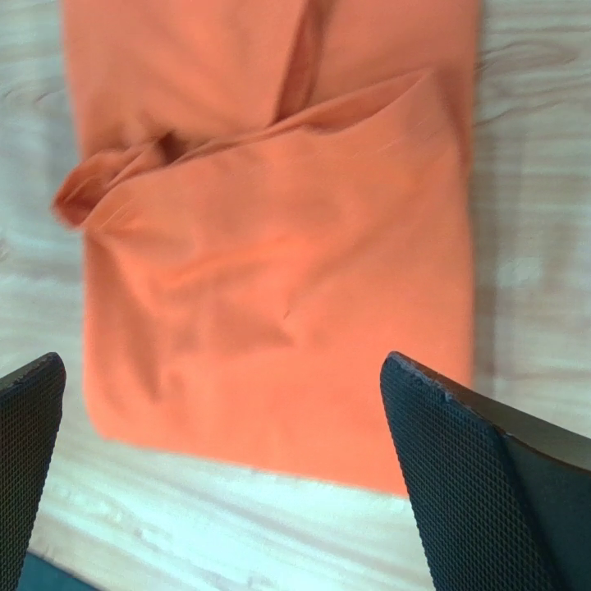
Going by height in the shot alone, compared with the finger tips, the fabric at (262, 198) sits higher.
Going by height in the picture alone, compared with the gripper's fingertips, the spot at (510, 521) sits lower.
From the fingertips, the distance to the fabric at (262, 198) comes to 11 centimetres.
